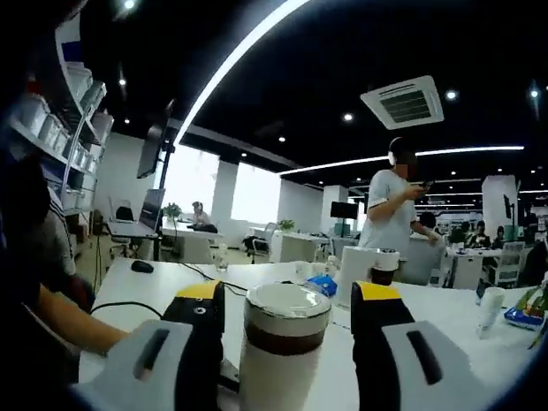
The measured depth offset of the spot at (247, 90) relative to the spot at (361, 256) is 2010 millimetres.
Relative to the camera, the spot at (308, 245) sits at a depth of 3812 millimetres.
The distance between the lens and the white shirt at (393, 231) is 945 millimetres.
